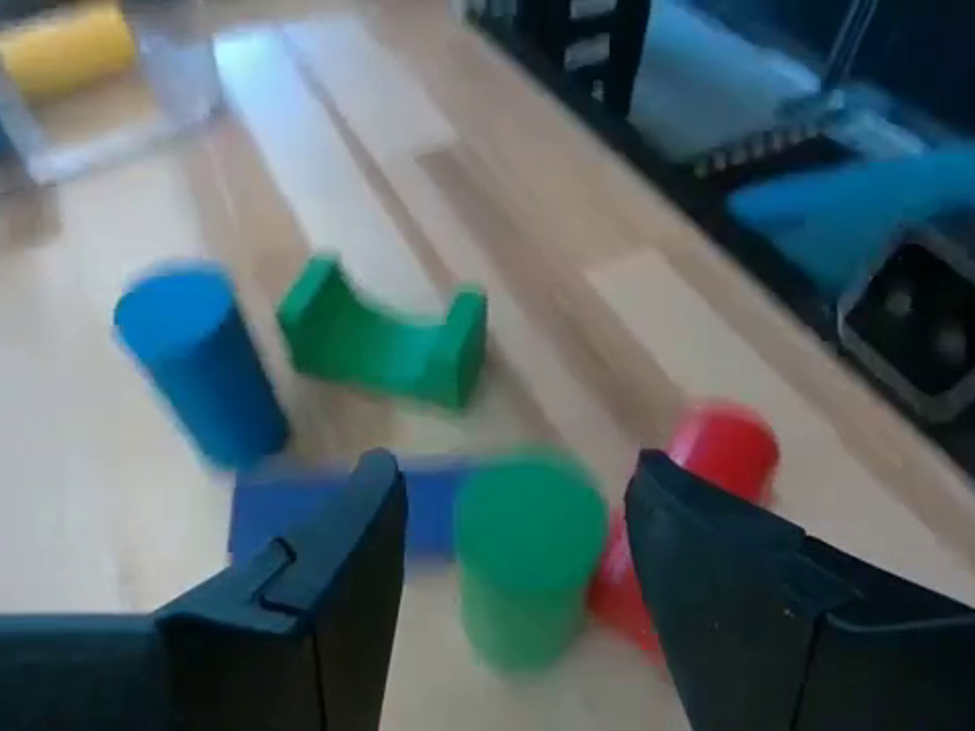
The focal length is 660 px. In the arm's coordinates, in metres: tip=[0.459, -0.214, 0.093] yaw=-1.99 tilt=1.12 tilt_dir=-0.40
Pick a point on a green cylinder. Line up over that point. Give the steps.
Green cylinder: pixel (518, 549)
Going straight down, the gripper lands at: (512, 538)
Gap right in the image: about 0.001 m
Gap up in the image: about -0.002 m
Image right, in the arm's axes = (cos(yaw), sin(yaw)) = (cos(-1.99), sin(-1.99)) = (-0.407, -0.913)
Image up, in the arm's axes = (-sin(yaw), cos(yaw)) = (0.913, -0.407)
Move = gap right * image right + gap up * image up = 0.001 * (-0.407, -0.913) + (-0.002) * (0.913, -0.407) = (-0.002, 0.000) m
New position = tip + move = (0.459, -0.214) + (-0.002, 0.000) = (0.457, -0.214) m
Distance to move = sqrt((-0.002)^2 + 0.000^2) = 0.002 m
Already lined up (within 0.02 m)? 0.002 < 0.02, so yes
